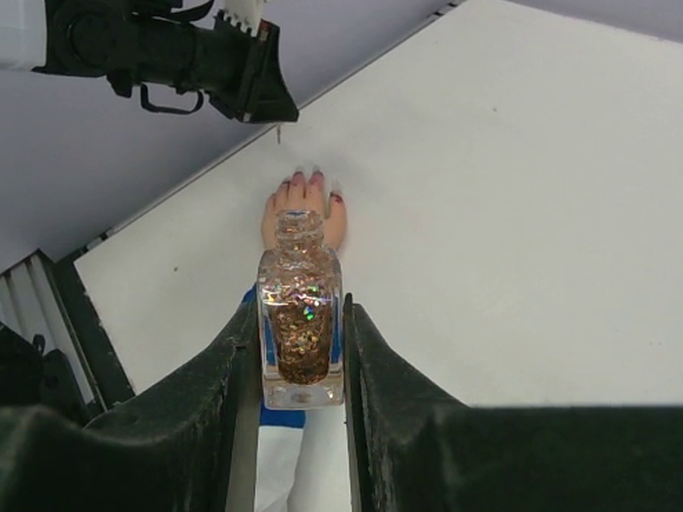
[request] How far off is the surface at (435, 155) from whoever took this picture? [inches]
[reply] Estimated at 24.2 inches.
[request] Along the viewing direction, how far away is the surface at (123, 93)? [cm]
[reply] I'd estimate 46.0 centimetres.
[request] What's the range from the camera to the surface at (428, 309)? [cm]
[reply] Looks like 48.6 centimetres.
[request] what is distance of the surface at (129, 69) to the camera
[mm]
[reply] The surface at (129, 69) sits about 435 millimetres away.
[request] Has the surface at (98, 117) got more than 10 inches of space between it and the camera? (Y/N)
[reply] Y.
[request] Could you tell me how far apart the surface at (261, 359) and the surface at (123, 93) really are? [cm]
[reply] 40.8 centimetres
